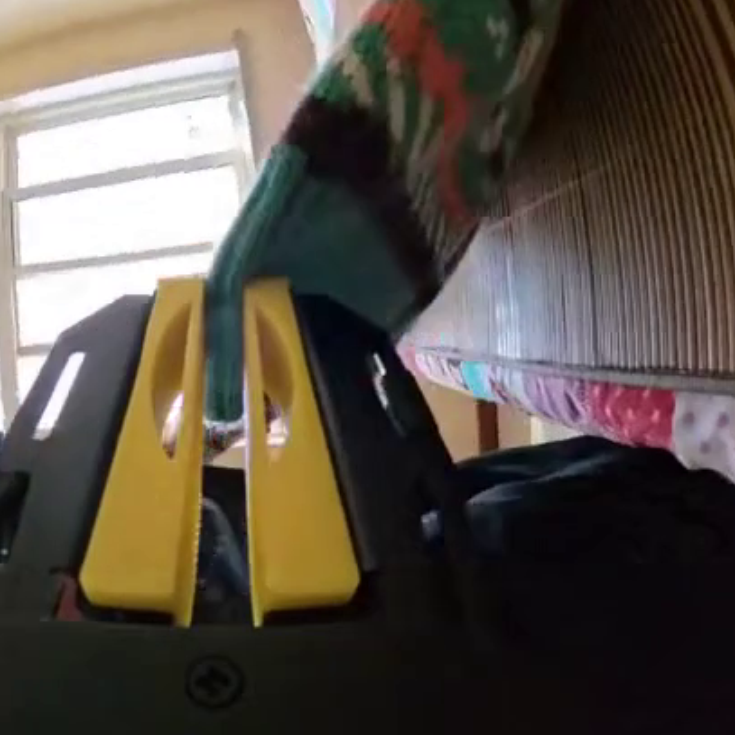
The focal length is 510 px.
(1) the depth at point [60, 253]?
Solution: 2.22 m from the camera.
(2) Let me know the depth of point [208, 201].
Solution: About 2.31 m from the camera.
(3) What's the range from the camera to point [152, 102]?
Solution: Somewhere near 2.16 m.
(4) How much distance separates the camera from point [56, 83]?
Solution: Looks like 1.88 m.
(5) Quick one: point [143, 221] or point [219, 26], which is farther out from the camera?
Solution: Farther: point [143, 221]
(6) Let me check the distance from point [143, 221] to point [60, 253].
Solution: Estimated: 0.49 m.
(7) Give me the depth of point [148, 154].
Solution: 2.23 m or so.
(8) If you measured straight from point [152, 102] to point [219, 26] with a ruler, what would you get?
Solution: Approximately 0.53 m.
